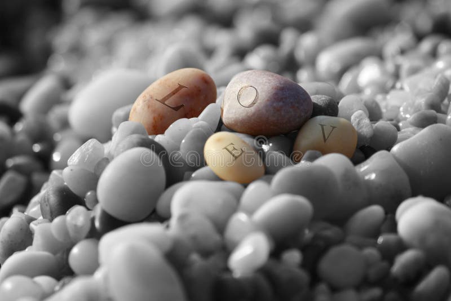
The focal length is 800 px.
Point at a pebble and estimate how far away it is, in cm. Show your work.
Pixel: (264, 103)
Endpoints: (222, 101), (312, 107)
Size in pixels = √((312 - 222)² + (107 - 101)²) = 90 px
Actual size ≈ 2.9 cm
Depth = focal length · actual size / size in pixels = 800 · 2.9 / 90 = 25.8 cm
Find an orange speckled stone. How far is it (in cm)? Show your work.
Pixel: (173, 98)
Endpoints: (131, 120), (212, 79)
Size in pixels = √((212 - 131)² + (120 - 79)²) = 91 px
Actual size ≈ 3.1 cm
Depth = focal length · actual size / size in pixels = 800 · 3.1 / 91 = 27.3 cm
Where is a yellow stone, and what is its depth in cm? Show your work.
Pixel: (326, 137)
Endpoints: (296, 139), (356, 134)
Size in pixels = √((356 - 296)² + (139 - 134)²) = 60 px
Actual size ≈ 1.9 cm
Depth = focal length · actual size / size in pixels = 800 · 1.9 / 60 = 25.3 cm
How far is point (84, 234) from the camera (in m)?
0.236
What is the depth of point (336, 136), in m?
0.250
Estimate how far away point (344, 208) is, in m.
0.234
